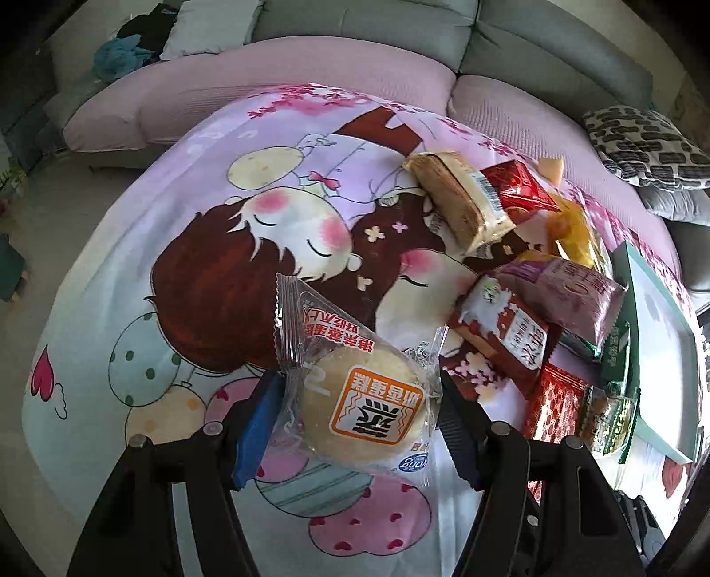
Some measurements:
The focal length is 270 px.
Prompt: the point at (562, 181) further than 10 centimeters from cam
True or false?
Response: true

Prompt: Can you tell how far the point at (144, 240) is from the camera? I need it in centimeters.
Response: In camera coordinates, the point at (144, 240) has a depth of 16 centimeters.

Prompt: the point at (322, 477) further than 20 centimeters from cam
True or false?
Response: false

